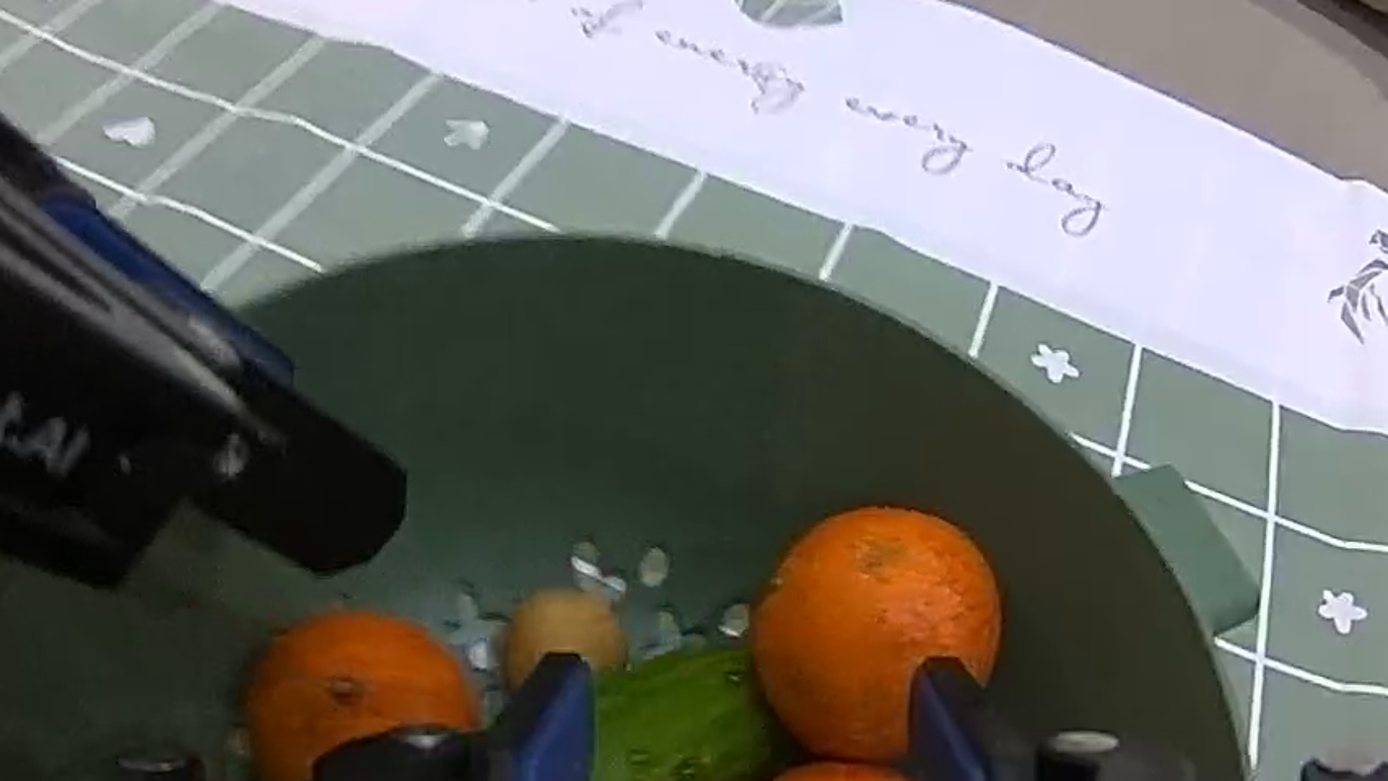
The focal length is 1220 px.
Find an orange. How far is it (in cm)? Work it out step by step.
Location: (876, 593)
Opposite edges: (776, 715), (969, 540)
Apparent size = √((969 - 776)² + (715 - 540)²) = 261 px
Real size ≈ 4.5 cm
Depth = focal length · real size / apparent size = 1220 · 4.5 / 261 = 21.0 cm
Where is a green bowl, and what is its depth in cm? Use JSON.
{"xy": [651, 417], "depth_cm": 23.8}
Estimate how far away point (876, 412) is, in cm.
22.6
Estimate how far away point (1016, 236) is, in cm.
37.6
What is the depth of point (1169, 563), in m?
0.194
